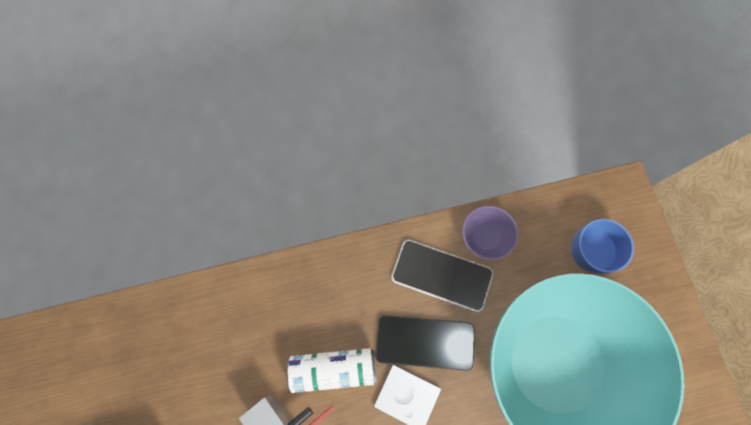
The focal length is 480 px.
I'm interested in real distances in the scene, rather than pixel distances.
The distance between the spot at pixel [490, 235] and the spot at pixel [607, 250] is 20 cm.
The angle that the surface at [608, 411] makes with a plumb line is 38°.
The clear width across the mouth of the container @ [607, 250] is 8 cm.
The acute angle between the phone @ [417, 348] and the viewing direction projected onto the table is 84°.
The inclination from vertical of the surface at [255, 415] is 90°.
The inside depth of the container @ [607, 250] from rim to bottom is 4 cm.
